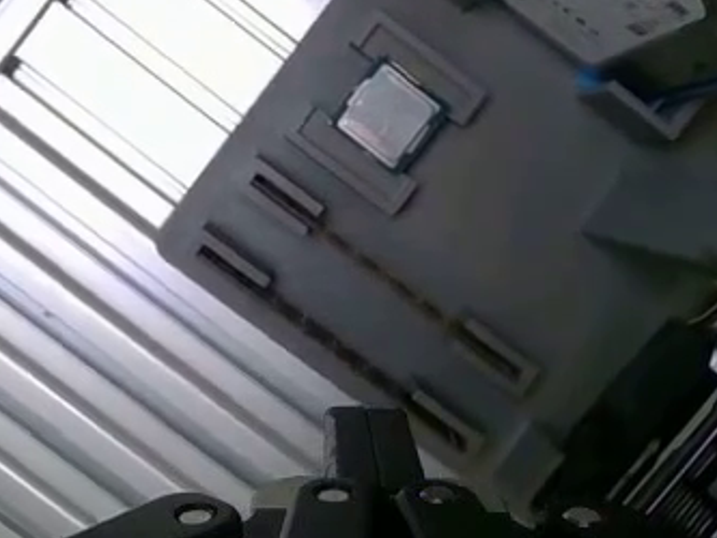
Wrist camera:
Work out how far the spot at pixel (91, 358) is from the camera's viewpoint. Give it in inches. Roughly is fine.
Around 14 in.
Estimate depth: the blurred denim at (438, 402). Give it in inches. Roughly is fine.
No blurred denim in view.
